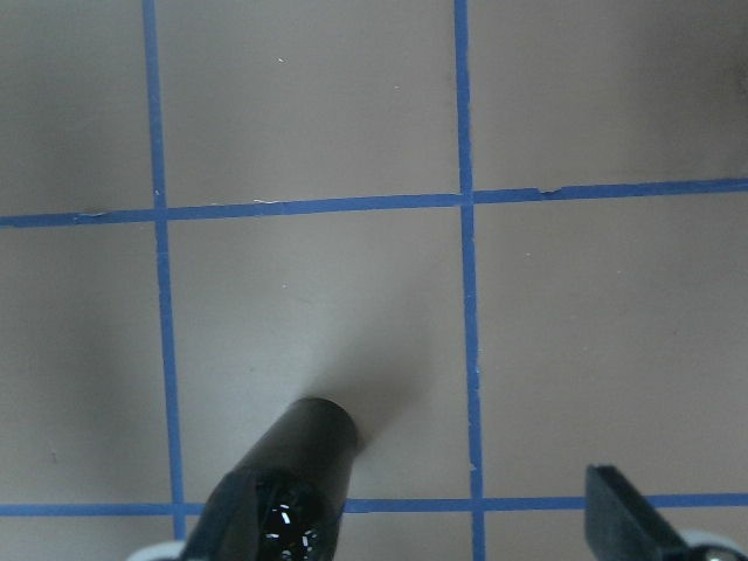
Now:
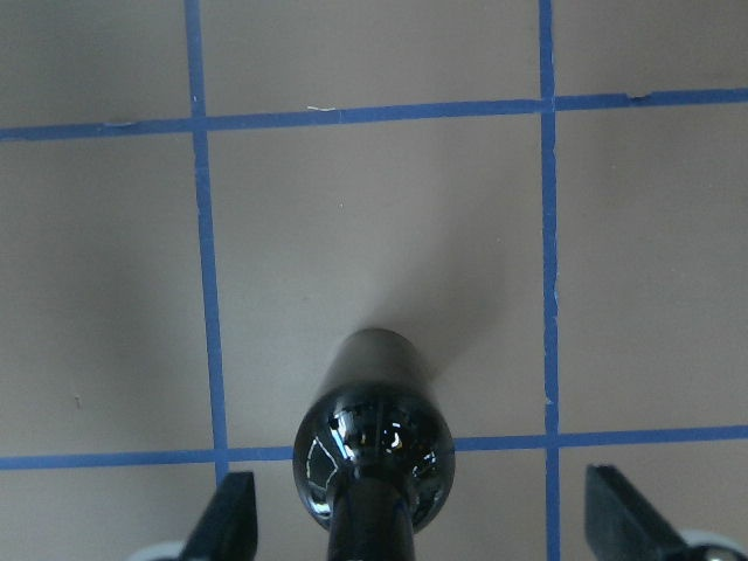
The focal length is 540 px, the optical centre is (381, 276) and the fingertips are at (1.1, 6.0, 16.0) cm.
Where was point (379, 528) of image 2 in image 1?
out of view
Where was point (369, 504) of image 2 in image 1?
out of view
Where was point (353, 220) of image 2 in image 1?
[294, 300]
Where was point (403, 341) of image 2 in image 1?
[338, 409]
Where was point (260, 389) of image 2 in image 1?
[212, 450]
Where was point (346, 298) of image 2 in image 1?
[288, 370]
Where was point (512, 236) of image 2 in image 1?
[437, 316]
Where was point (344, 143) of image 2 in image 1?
[286, 231]
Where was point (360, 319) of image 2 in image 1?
[300, 389]
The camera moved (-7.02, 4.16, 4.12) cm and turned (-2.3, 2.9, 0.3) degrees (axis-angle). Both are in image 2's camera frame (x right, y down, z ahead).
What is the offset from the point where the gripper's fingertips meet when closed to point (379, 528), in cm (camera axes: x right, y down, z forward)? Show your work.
In image 1: out of view, so can't triangulate
Depth ≈ 17.5 cm
Right of the camera = (x - centre x) × depth / focal length = (379 - 381) × 17.5 / 540 = -0.1 cm
Down from the camera = (y - centre y) × depth / focal length = (528 - 276) × 17.5 / 540 = 8.2 cm
From the fingertips = (right, down, depth) - fingertips = (-0.1, 8.2, 17.5) - (1.1, 6.0, 16.0) = (-1.2, 2.2, 1.5) cm
Is that point where the fingertips would close? no
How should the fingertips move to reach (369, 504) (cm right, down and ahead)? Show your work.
In image 1: out of view, so can't triangulate
Depth ≈ 18.9 cm
Right of the camera = (x - centre x) × depth / focal length = (369 - 381) × 18.9 / 540 = -0.4 cm
Down from the camera = (y - centre y) × depth / focal length = (504 - 276) × 18.9 / 540 = 8.0 cm
From the fingertips = (right, down, depth) - fingertips = (-0.4, 8.0, 18.9) - (1.1, 6.0, 16.0) = (-1.5, 2.0, 2.9) cm
Is that point where the fingertips would close? no
